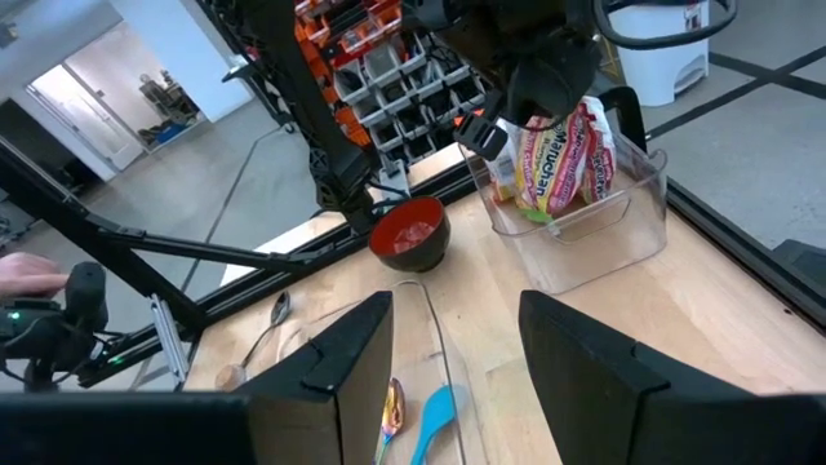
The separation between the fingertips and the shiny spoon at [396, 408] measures 341 mm.
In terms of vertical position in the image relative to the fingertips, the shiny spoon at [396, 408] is further down.
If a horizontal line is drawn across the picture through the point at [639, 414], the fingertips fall above it.
